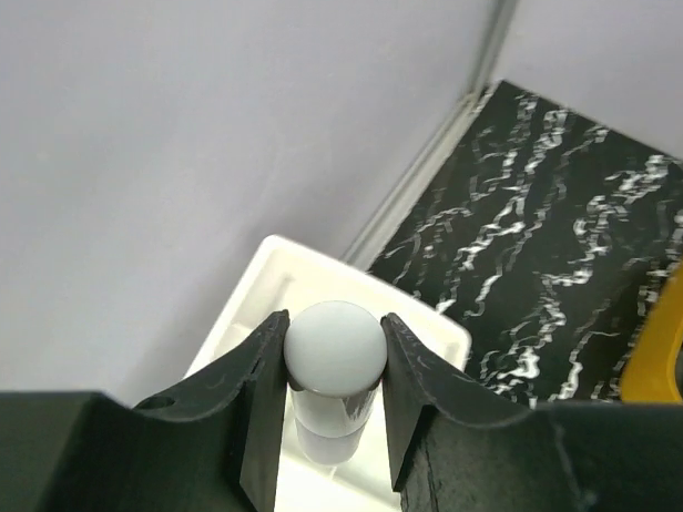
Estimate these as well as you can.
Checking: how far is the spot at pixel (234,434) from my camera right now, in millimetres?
I'd say 70mm.
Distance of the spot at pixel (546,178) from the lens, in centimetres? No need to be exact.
Approximately 65cm.
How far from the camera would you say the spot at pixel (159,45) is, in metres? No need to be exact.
0.20m, roughly.
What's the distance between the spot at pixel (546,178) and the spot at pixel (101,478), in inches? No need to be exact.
It comes to 28in.
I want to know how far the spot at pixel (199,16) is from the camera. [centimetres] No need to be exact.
It's about 21cm away.
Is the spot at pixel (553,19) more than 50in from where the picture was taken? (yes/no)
no
